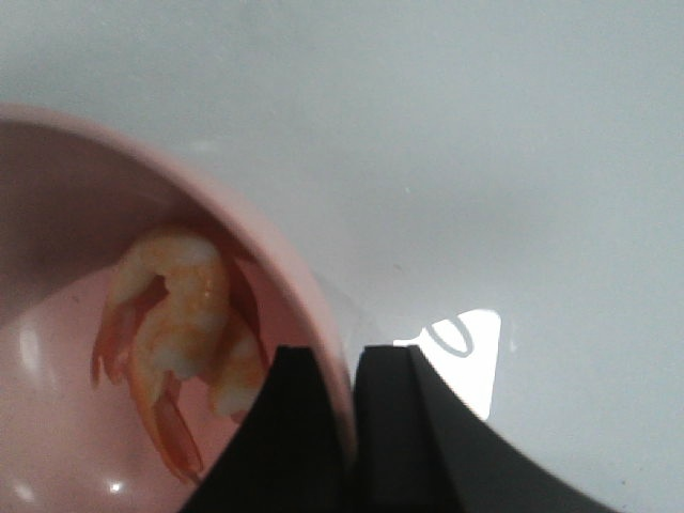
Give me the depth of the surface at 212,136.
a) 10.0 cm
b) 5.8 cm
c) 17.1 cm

c)

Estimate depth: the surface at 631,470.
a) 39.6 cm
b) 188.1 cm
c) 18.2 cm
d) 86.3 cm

c)

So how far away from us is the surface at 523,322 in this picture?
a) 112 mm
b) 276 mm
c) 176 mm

c)

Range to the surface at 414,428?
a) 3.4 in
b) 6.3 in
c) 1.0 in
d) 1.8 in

a)

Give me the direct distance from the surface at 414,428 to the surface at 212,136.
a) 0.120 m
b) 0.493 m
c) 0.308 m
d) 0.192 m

a)

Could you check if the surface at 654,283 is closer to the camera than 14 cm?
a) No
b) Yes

a)

